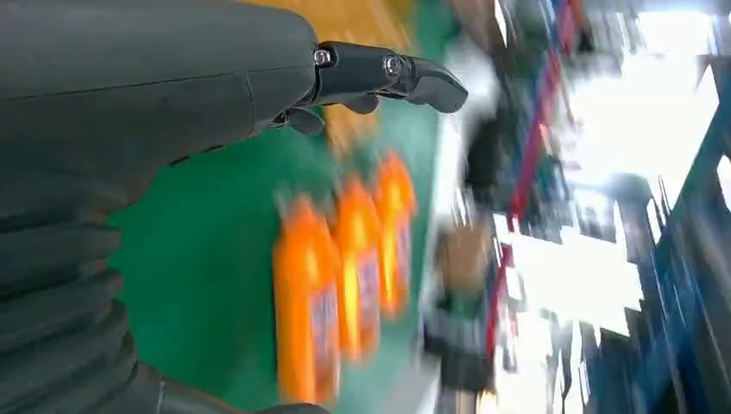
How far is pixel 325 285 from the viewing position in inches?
16.84

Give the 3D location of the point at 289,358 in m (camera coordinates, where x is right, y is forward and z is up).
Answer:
(-0.096, 0.425, -0.172)

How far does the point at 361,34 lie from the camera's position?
50.5 centimetres

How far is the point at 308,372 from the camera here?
429mm

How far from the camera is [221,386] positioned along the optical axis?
0.404 meters

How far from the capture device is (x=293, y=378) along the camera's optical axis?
1.404 ft

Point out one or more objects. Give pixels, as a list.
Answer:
- ribbed cover (59, 285)

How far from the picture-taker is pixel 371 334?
597 millimetres

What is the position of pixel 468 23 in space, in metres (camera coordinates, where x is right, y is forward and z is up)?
(0.227, 0.866, 0.438)

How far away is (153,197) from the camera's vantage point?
11.25 inches

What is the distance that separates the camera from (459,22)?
0.858 meters
